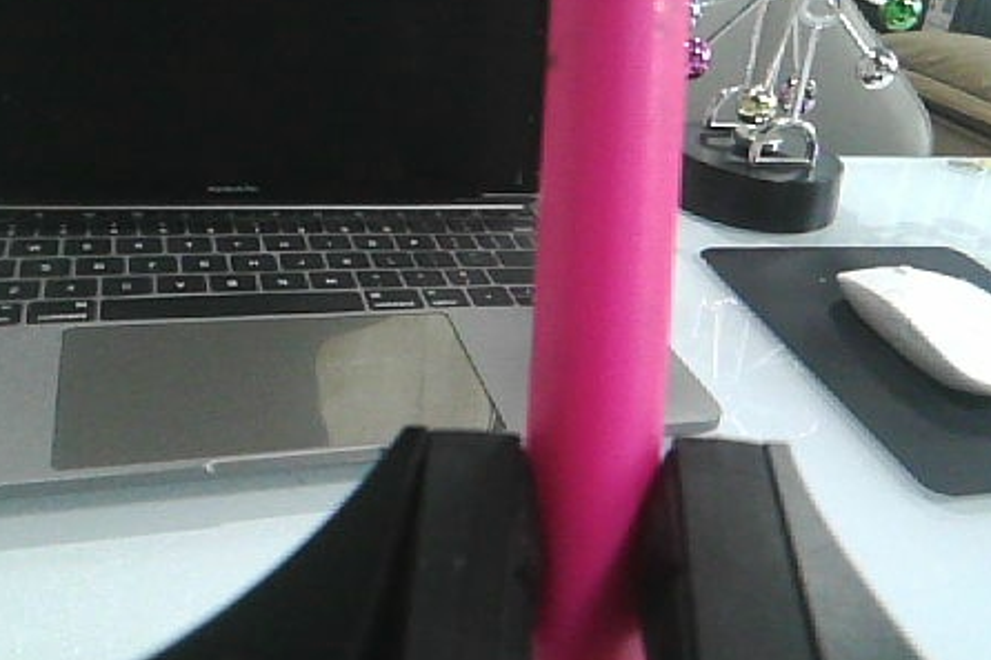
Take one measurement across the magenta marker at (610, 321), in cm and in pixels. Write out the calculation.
Physical size ≈ 1.3 cm
Edge pixels: (535, 318), (668, 325)
Size in pixels = √((668 − 535)² + (325 − 318)²) = 133 px
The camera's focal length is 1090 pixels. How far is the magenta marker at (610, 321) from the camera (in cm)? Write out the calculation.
Depth = focal length × physical size / size in pixels = 1090 × 1.3 / 133 = 10.7 cm
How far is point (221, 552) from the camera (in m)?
0.309
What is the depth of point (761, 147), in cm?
61.1
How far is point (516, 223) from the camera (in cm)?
53.3
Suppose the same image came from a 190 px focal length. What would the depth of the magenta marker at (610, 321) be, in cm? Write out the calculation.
Depth = focal length × physical size / size in pixels = 190 × 1.3 / 133 = 1.9 cm
